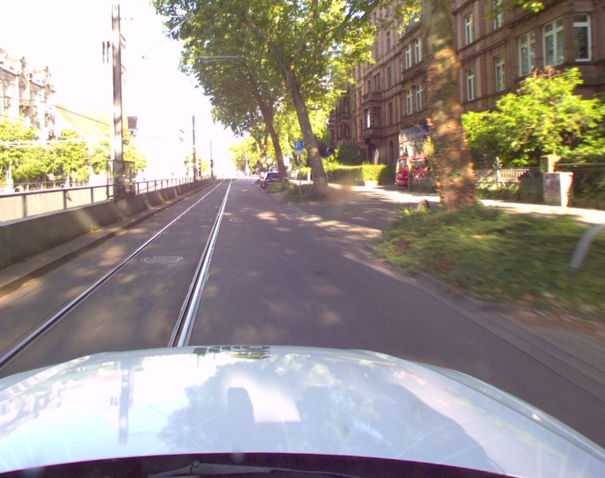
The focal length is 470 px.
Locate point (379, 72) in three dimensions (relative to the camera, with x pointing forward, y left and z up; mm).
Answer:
(50917, -8011, 17807)

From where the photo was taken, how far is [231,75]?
32147mm

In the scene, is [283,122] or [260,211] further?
[283,122]

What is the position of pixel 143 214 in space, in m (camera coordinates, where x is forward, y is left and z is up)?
(15.56, 5.54, 0.80)

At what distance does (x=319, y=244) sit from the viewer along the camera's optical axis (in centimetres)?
999

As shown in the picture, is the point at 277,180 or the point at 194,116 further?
the point at 194,116

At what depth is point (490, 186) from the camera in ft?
65.5

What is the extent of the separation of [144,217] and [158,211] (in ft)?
8.98

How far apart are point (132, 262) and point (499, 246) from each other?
18.2 feet

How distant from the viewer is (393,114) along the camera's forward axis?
47697mm

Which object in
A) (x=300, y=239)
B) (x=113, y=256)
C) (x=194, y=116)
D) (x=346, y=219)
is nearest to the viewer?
(x=113, y=256)

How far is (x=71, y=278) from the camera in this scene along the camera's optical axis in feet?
21.6

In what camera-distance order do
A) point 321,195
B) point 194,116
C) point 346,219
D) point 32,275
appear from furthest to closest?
point 194,116 → point 321,195 → point 346,219 → point 32,275

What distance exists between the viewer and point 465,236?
23.2ft

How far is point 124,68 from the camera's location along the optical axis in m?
14.1

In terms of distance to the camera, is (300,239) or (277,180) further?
(277,180)

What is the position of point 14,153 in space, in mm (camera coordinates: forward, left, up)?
(38685, 26398, 7438)

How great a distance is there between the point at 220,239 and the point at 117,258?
8.90ft

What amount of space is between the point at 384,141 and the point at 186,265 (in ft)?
149

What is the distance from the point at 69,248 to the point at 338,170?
38.2 m

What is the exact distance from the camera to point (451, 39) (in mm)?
8974

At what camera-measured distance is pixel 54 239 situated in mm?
8645

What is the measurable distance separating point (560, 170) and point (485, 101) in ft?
54.5
